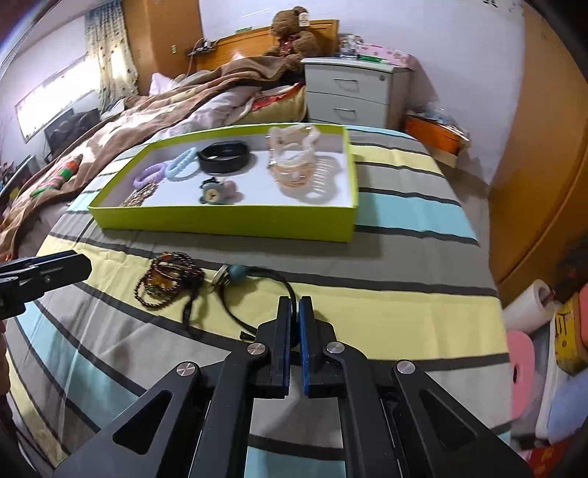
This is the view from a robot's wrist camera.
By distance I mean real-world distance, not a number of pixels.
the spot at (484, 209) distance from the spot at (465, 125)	47.5 centimetres.
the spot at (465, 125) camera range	82.7 centimetres.
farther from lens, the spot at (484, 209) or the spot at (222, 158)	The spot at (484, 209).
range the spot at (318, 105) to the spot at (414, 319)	102.8 centimetres.
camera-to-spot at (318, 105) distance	88.2 centimetres.
